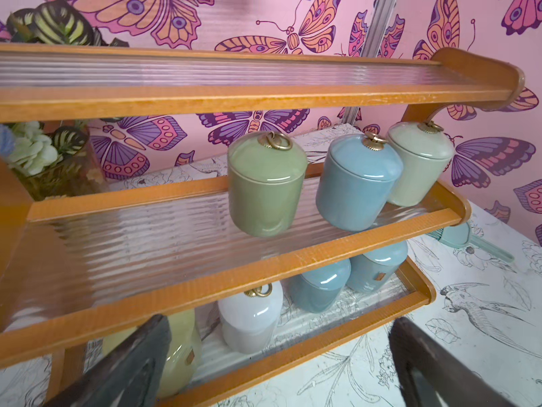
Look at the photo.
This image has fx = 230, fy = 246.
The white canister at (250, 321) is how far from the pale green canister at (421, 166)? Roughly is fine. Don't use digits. twenty-five centimetres
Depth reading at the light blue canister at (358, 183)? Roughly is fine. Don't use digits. twenty-one centimetres
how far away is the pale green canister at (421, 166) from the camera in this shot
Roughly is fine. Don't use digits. twenty-five centimetres
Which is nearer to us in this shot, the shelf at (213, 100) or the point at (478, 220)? the shelf at (213, 100)
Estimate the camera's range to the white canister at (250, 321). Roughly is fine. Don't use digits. twenty-five centimetres
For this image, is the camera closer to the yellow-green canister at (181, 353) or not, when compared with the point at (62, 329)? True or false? false
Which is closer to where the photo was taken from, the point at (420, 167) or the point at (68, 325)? the point at (68, 325)
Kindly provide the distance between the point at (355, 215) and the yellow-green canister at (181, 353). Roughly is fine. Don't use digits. twenty-one centimetres
